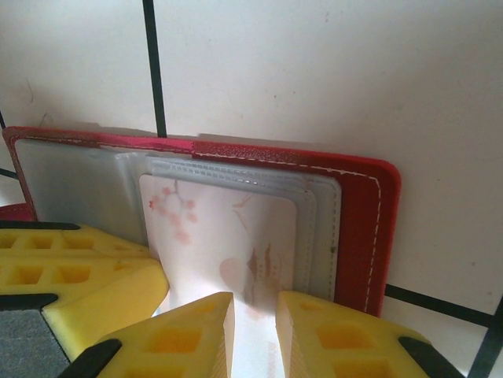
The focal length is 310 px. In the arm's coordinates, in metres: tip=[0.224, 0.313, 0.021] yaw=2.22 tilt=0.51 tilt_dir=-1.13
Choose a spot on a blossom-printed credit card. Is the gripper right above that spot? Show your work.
Blossom-printed credit card: at (224, 228)
Going straight down, the gripper lands at: (264, 298)
Error right in the picture: about -0.014 m
Error up in the picture: about 0.022 m
Picture right, in the arm's axes = (cos(yaw), sin(yaw)) = (cos(2.22), sin(2.22)) = (-0.605, 0.797)
Picture up, in the arm's axes = (-sin(yaw), cos(yaw)) = (-0.797, -0.605)
Move = error right * picture right + error up * picture up = -0.014 * (-0.605, 0.797) + 0.022 * (-0.797, -0.605) = (-0.009, -0.024) m
New position = tip + move = (0.224, 0.313) + (-0.009, -0.024) = (0.215, 0.289) m
Distance to move = sqrt((-0.009)^2 + (-0.024)^2) = 0.026 m
Lined up (within 0.02 m)? 0.026 >= 0.02, so no
